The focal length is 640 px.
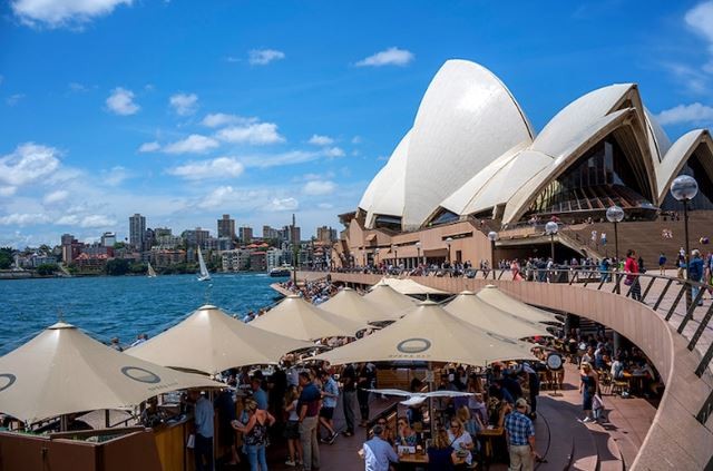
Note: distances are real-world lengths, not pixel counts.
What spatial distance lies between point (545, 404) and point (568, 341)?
8.78 m

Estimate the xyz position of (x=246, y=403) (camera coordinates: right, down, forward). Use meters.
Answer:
(-1.35, 2.07, 7.84)

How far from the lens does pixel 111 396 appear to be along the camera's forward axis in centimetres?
608

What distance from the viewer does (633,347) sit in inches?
756

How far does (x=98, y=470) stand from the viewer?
199 inches

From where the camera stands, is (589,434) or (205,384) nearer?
(205,384)

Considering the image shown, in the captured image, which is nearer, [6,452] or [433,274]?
[6,452]

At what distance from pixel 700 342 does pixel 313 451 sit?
191 inches

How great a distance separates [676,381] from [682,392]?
345 mm

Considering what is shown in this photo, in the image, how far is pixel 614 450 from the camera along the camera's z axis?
966cm

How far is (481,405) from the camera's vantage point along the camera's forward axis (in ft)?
32.1

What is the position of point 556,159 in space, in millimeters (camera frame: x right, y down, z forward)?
(13712, -5195, 43625)

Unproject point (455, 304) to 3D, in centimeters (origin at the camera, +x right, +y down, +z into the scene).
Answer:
(198, 139, 1279)

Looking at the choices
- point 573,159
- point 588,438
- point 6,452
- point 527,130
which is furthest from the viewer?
point 527,130

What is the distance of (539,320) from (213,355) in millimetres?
8964

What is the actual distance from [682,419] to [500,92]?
178ft

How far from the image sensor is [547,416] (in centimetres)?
1180

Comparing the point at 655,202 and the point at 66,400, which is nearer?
the point at 66,400

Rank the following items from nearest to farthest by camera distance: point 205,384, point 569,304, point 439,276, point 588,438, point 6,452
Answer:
point 6,452 → point 205,384 → point 588,438 → point 569,304 → point 439,276

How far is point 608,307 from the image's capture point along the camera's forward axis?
14492 mm

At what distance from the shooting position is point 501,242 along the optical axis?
40906 mm

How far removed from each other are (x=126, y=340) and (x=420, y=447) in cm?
2893

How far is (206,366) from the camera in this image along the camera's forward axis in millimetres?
8336
